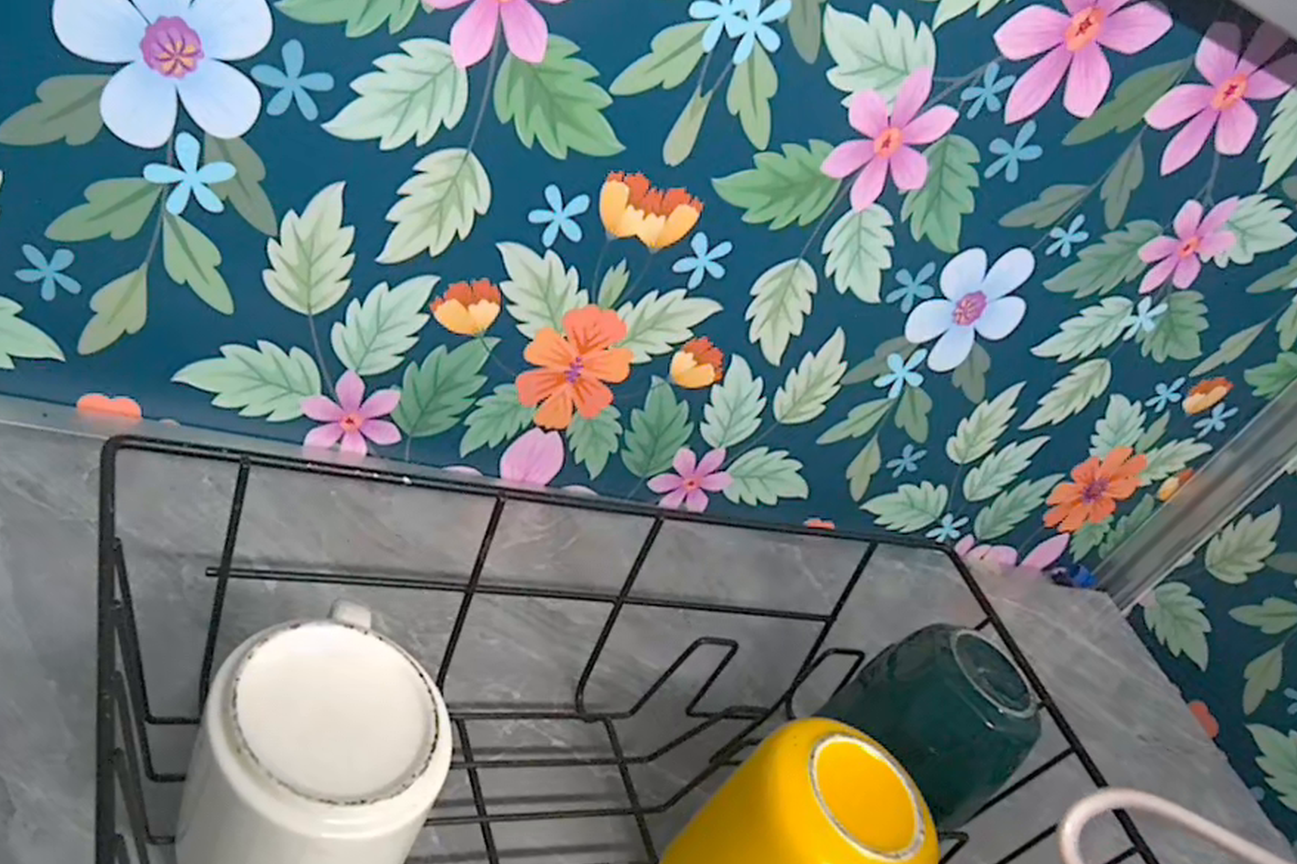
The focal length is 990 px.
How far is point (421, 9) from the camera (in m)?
0.448
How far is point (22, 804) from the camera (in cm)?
37.3
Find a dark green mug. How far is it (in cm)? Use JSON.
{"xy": [943, 697], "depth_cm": 43.6}
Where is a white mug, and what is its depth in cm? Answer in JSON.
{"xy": [322, 752], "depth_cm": 31.8}
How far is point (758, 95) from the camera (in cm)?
51.6
